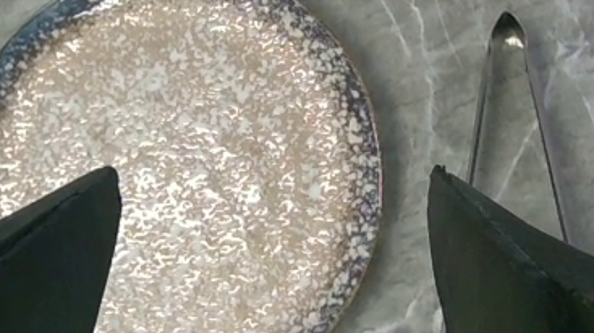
Which half, bottom or top, does the speckled plate at (185, 76) occupy after the frame is given a three-quarter turn clockwise?
Bottom.
If this photo were rotated 180 degrees, which side would the speckled plate at (185, 76) be on, right or left?
Right.
